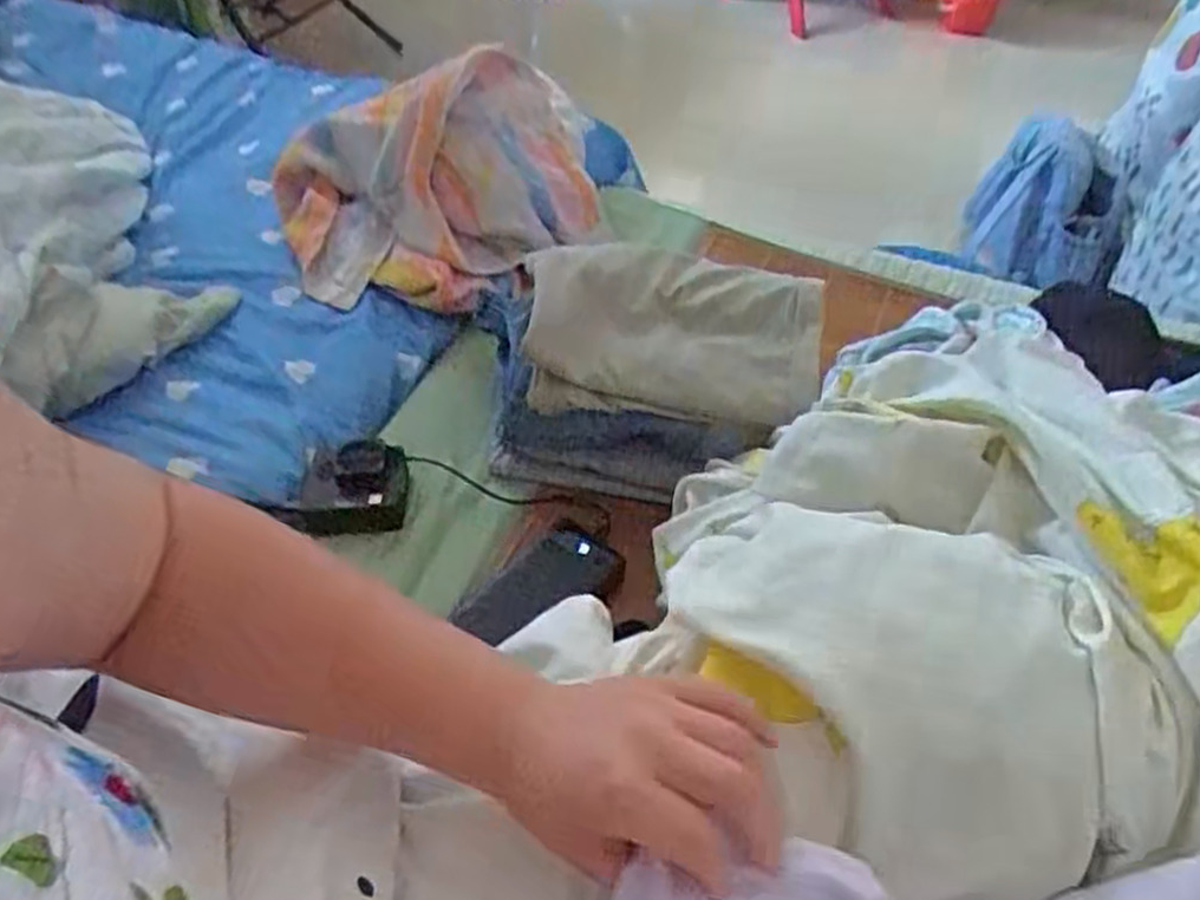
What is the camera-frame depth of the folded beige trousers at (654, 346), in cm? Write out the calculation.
Edges: (524, 331), (820, 354)
True size across the line of sight ≈ 25.5 cm
Apparent size = √((820 − 524)² + (354 − 331)²) = 297 px
Focal length ≈ 920 px
Distance = focal length × true size ÷ apparent size = 920 × 25.5 ÷ 297 = 79.0 cm
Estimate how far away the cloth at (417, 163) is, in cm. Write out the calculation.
Edges: (293, 254), (584, 119)
True size across the line of sight ≈ 33.6 cm
Apparent size = √((584 − 293)² + (254 − 119)²) = 321 px
Distance = focal length × true size ÷ apparent size = 920 × 33.6 ÷ 321 = 96.3 cm
